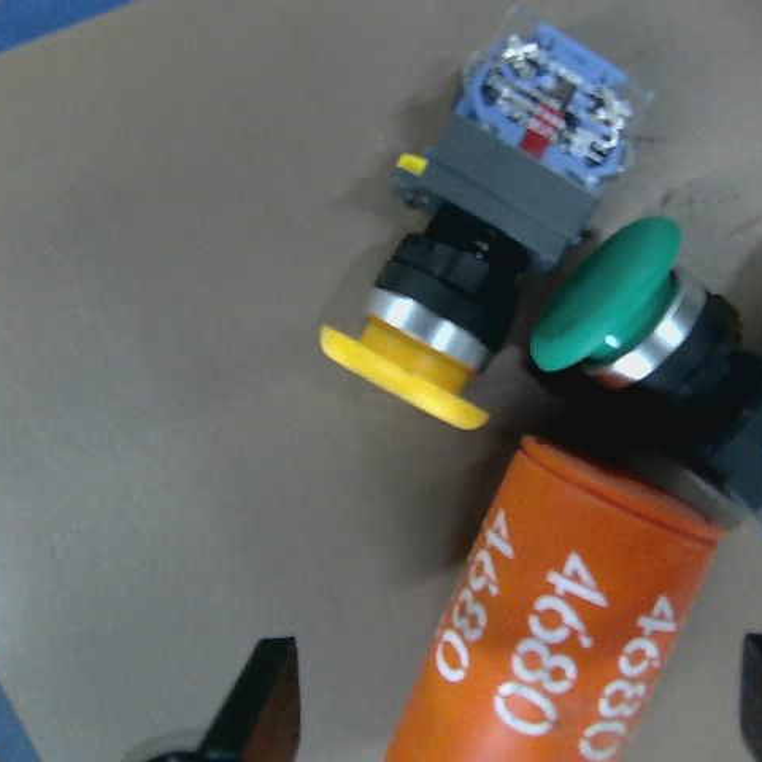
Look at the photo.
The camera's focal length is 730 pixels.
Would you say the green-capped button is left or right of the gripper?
Right
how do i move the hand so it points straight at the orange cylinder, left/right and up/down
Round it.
Right by 0.01 m, then up by 0.02 m
